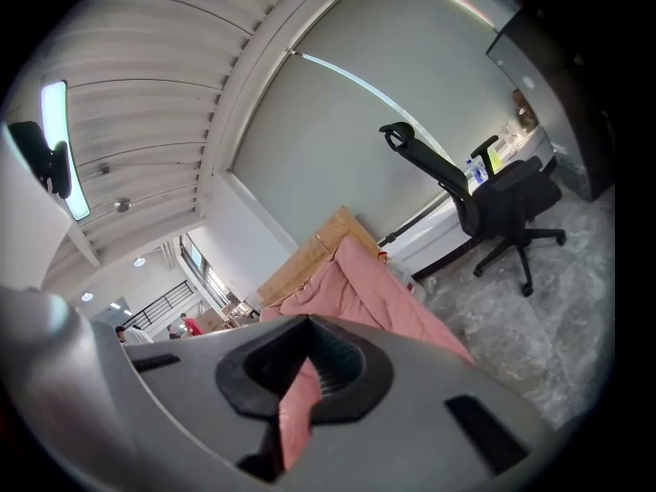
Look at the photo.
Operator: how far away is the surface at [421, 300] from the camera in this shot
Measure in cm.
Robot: Approximately 82.8cm
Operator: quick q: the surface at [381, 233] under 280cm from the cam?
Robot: Yes
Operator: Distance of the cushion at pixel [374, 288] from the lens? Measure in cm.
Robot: Approximately 42.9cm
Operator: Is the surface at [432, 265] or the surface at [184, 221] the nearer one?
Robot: The surface at [432, 265]
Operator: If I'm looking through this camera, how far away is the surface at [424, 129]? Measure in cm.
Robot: Approximately 73.1cm
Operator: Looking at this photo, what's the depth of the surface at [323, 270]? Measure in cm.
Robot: Approximately 62.1cm
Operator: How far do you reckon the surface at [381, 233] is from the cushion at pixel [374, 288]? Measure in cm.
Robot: Approximately 97.0cm
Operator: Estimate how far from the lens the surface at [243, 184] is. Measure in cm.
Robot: Approximately 177.9cm
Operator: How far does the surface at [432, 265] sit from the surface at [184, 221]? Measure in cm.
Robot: Approximately 331.0cm
